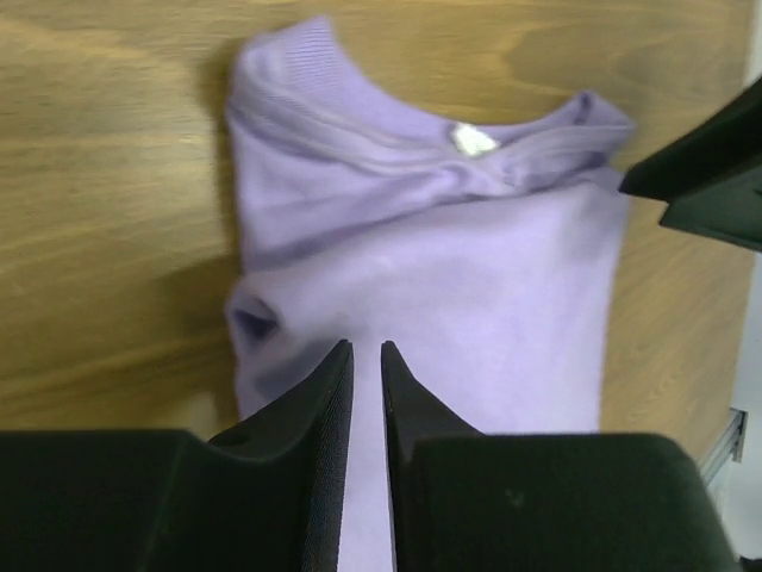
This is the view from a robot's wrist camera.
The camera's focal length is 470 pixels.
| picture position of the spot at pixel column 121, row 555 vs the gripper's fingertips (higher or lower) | lower |
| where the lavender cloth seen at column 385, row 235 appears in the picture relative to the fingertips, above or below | above |
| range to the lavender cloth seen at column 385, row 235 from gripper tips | 4.2 cm |
